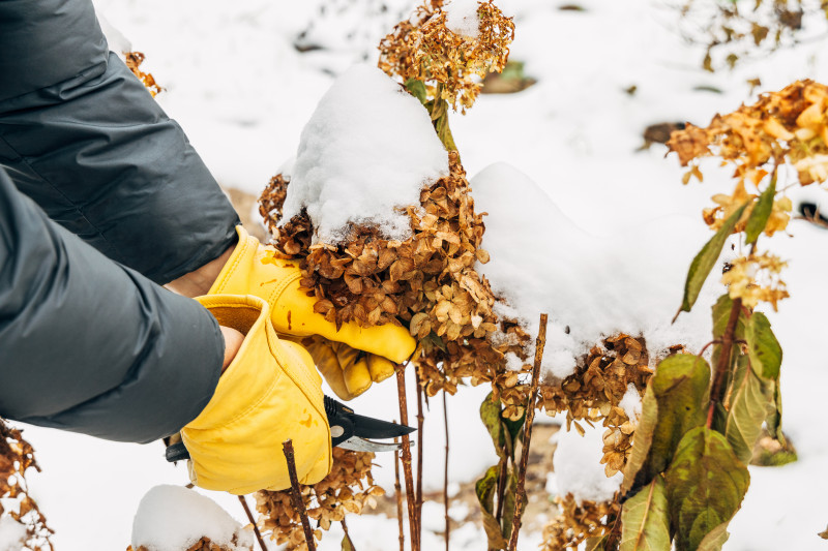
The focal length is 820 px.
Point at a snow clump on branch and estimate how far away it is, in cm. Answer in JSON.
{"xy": [364, 158], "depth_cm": 63.2}
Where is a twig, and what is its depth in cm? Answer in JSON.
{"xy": [418, 453], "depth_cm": 72.6}
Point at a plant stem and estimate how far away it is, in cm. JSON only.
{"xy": [407, 460], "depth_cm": 67.5}
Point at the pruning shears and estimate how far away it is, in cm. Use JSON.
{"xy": [339, 431], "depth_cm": 69.4}
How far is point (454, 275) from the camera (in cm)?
60.4
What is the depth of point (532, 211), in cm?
67.9
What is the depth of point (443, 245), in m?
0.607
